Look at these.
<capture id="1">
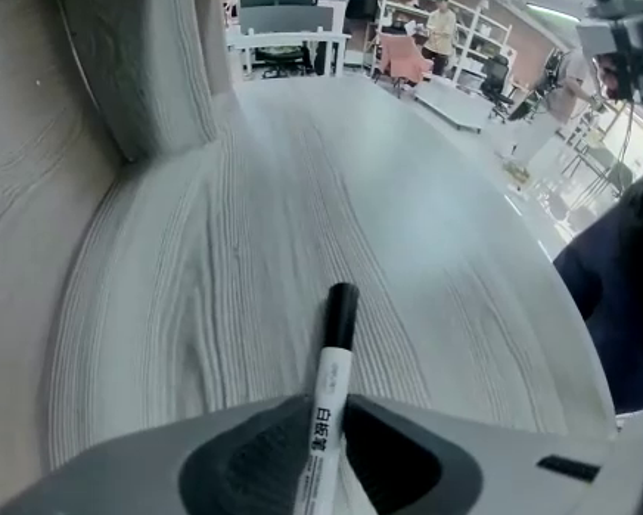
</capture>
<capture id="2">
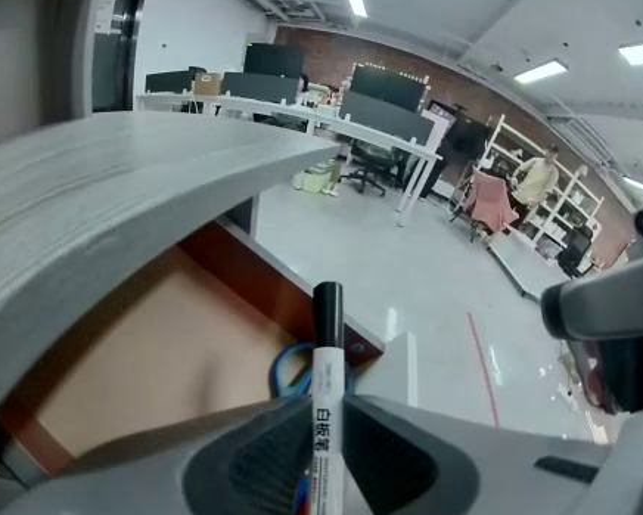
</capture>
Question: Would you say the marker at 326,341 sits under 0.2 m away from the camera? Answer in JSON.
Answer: {"estimate": true}

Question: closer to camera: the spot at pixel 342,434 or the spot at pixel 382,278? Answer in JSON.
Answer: {"estimate": "spot at pixel 342,434"}

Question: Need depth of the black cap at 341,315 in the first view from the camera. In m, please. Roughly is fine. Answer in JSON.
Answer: {"estimate_m": 0.13}

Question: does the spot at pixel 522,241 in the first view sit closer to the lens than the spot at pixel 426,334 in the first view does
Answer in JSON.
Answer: {"estimate": false}

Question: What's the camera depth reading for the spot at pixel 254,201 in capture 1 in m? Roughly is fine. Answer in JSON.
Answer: {"estimate_m": 0.19}

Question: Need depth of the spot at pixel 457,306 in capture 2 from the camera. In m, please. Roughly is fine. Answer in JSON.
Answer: {"estimate_m": 1.30}

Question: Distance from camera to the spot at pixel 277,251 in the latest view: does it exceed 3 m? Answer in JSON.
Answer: {"estimate": false}

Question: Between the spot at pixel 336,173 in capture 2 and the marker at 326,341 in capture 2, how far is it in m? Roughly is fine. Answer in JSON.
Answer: {"estimate_m": 2.38}

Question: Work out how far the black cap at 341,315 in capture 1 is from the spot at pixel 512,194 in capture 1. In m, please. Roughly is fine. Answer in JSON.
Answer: {"estimate_m": 2.21}

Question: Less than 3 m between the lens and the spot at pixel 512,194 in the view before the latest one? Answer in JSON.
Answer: {"estimate": true}

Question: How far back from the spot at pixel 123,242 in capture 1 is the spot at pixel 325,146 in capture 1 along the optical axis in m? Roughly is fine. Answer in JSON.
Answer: {"estimate_m": 0.09}

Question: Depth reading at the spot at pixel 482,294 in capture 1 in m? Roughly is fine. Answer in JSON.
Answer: {"estimate_m": 0.14}

